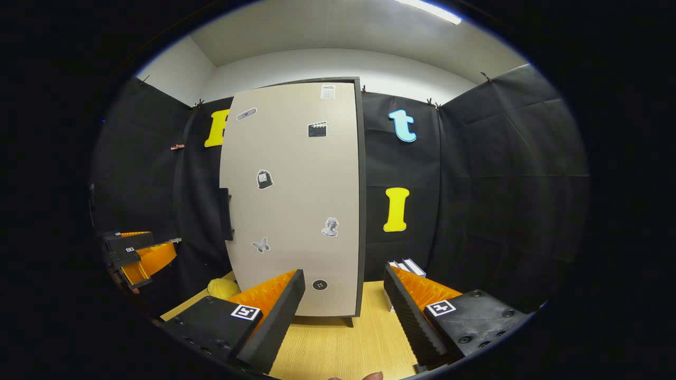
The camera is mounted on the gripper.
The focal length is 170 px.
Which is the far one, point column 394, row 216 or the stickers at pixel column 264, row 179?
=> point column 394, row 216
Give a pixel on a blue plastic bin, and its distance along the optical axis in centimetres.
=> There isn't a blue plastic bin in this view.
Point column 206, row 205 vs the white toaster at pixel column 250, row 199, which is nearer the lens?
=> The camera can't see the white toaster from here.
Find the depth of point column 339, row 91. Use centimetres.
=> 35.7 centimetres
